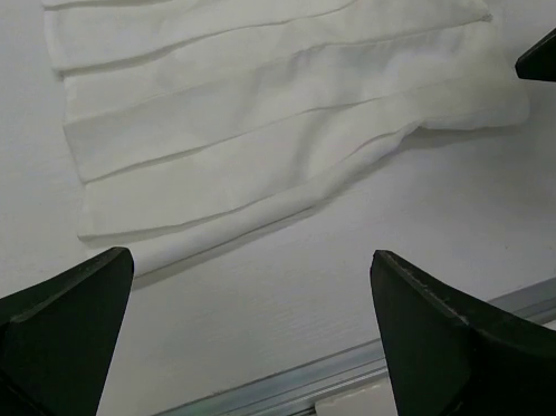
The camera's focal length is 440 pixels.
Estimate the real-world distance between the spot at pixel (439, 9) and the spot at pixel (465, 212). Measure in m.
Around 0.171 metres, point to point.

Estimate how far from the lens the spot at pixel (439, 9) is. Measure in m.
Roughly 0.369 metres.

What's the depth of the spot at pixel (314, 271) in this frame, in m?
0.348 metres, roughly.

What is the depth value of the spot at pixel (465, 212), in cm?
Around 36.4 centimetres.

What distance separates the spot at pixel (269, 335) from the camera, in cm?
It's roughly 34.0 centimetres from the lens.

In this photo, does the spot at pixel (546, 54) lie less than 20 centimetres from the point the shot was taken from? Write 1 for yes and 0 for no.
0

